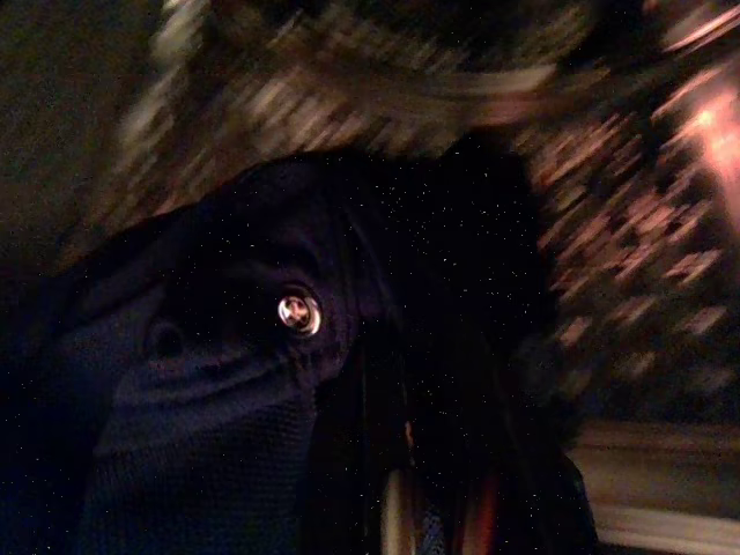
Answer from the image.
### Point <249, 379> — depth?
109 millimeters

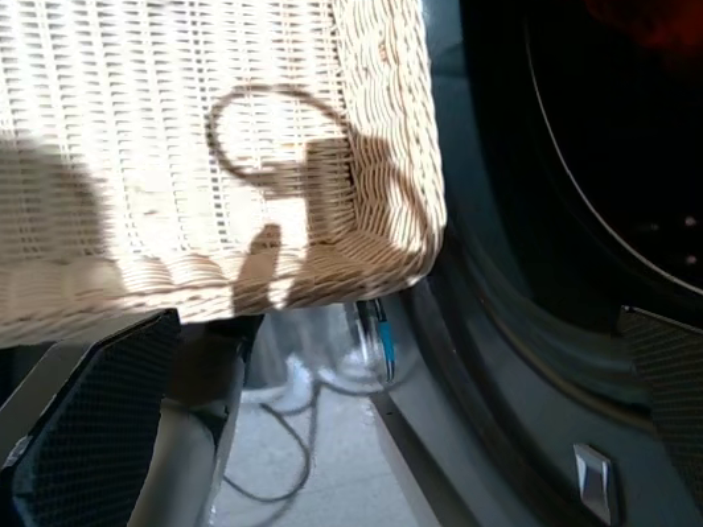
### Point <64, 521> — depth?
65 millimeters

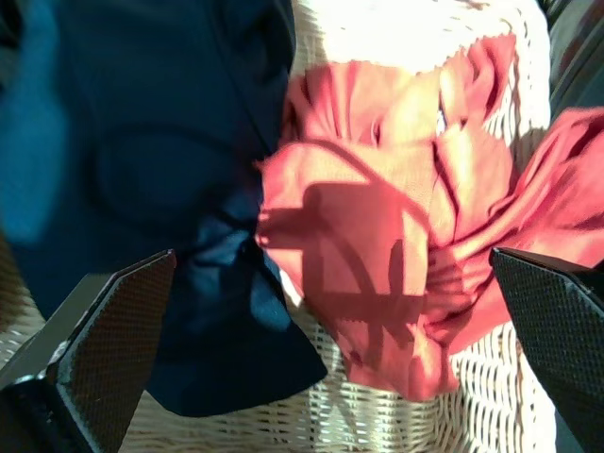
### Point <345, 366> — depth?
227 millimeters

